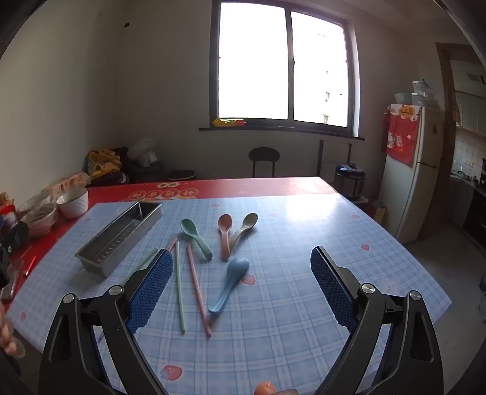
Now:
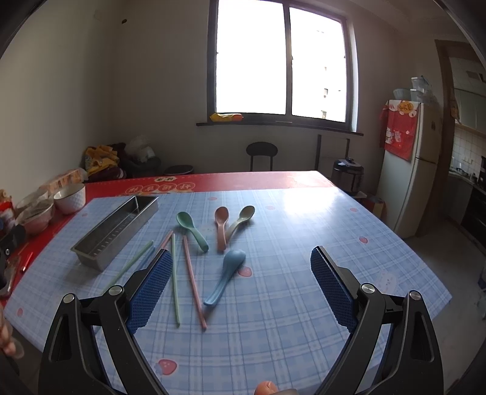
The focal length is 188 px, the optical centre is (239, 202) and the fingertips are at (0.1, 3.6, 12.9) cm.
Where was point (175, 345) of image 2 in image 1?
[181, 351]
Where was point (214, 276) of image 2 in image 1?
[218, 283]
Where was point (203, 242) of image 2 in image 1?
[207, 250]
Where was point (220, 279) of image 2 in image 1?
[224, 286]
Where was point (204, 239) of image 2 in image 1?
[208, 247]
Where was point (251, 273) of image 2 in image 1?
[254, 281]
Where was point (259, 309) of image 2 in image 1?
[263, 316]
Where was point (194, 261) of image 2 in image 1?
[198, 268]
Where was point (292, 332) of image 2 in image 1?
[296, 339]
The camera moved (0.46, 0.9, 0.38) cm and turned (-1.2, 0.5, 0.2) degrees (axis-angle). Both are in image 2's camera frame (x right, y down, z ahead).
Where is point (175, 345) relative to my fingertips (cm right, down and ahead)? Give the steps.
Same point in image 1: (181, 351)
Lens distortion: too large to triangulate
Depth by eye ≈ 18.3 cm
Right of the camera ≈ -8.4 cm
Down from the camera ≈ 18.8 cm
From the fingertips = (right, down, depth) - fingertips = (-8.4, 18.8, 18.3) - (0.1, 3.6, 12.9) = (-8.5, 15.2, 5.4) cm
Between the fingers? no
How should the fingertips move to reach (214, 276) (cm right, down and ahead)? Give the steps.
Same point in image 1: (218, 283)
Lens distortion: small
With the camera's turn undone = (218, 283) rotated by (1.2, -0.5, -0.2) degrees = (217, 279)
Parallax in x = 217 - 214 = 3 px, too small to triangulate
Depth by eye ≈ 30.5 cm
Right of the camera ≈ -4.3 cm
Down from the camera ≈ 12.7 cm
From the fingertips = (right, down, depth) - fingertips = (-4.3, 12.7, 30.5) - (0.1, 3.6, 12.9) = (-4.4, 9.1, 17.6) cm
Between the fingers? no
